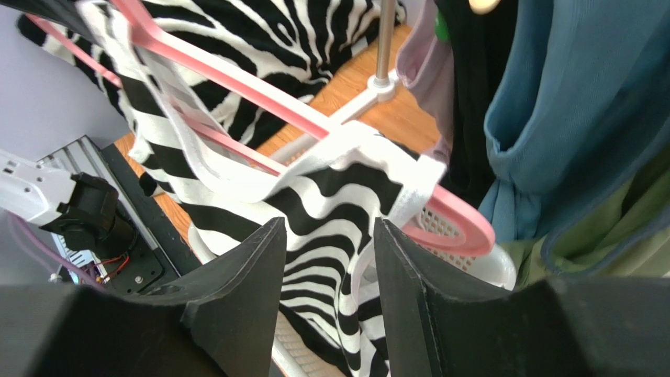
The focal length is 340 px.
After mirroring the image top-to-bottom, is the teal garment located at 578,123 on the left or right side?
right
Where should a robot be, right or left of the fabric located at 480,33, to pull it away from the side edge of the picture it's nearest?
left
